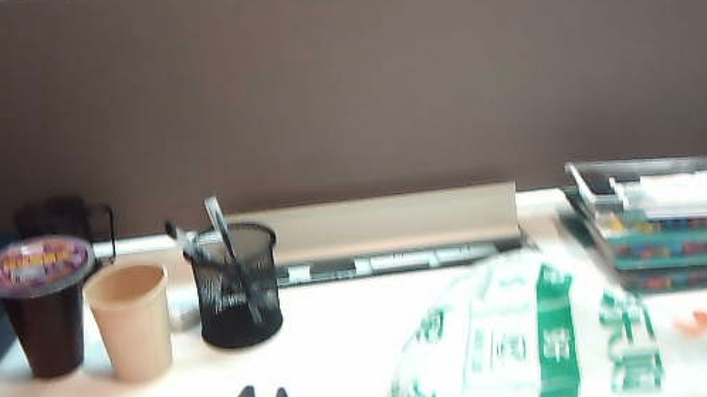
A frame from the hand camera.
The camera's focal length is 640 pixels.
width of the paper cup at <125, 297> in scene: 60 mm
the paper cup at <125, 297> estimated length: 105 mm
estimated depth of the paper cup at <125, 297>: 607 mm
